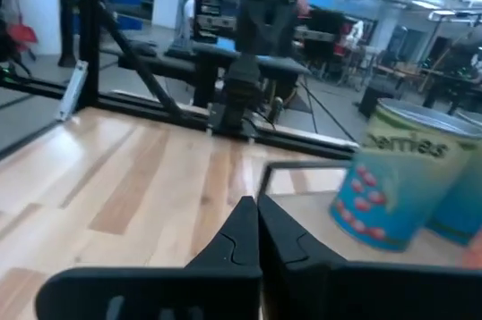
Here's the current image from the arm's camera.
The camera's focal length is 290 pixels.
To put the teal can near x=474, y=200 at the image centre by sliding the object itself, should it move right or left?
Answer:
left
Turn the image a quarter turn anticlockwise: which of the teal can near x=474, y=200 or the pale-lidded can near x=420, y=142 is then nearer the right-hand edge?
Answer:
the teal can
